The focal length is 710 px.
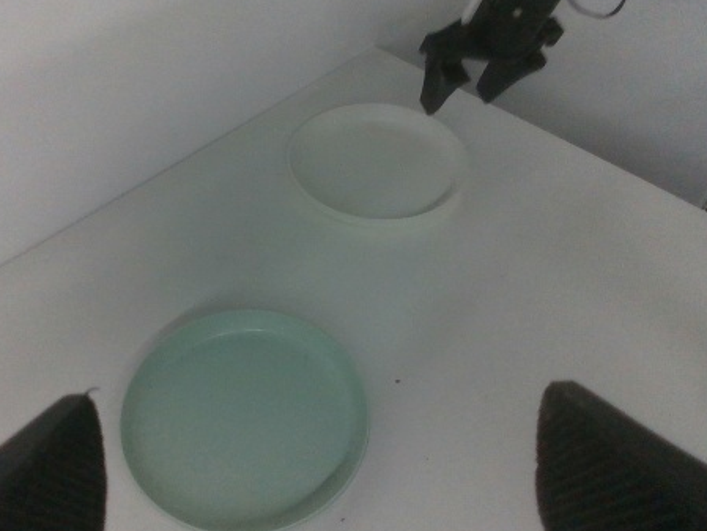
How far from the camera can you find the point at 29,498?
8.8cm

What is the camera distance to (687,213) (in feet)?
2.458

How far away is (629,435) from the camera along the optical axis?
100 millimetres

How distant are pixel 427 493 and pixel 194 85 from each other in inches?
17.93

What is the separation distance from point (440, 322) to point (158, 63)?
1.177 ft

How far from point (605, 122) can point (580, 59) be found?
86 mm

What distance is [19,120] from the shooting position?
1.911ft

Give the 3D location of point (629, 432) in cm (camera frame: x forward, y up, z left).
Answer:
(10.0, -2.3, -3.7)

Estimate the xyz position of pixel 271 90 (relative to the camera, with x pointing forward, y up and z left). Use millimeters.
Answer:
(824, 204, 95)

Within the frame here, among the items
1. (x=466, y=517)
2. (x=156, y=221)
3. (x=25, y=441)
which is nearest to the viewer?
(x=25, y=441)

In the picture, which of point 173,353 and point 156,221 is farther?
point 156,221

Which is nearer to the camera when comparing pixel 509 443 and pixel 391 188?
pixel 509 443

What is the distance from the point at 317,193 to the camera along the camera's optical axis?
2.411ft

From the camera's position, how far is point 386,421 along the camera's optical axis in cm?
56.9

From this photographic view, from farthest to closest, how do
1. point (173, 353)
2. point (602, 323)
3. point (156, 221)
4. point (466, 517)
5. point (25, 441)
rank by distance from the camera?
point (156, 221), point (602, 323), point (173, 353), point (466, 517), point (25, 441)

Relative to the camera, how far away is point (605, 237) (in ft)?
2.354

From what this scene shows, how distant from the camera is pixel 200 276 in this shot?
671 mm

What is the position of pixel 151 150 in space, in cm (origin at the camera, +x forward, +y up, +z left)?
(72.6, 11.9, 20.9)

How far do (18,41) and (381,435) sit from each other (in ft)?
1.381

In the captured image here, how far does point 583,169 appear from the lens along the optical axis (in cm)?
78.2

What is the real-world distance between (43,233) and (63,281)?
2.16 inches

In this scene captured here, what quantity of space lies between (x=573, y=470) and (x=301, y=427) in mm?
471

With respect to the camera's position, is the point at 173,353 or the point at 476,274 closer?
the point at 173,353
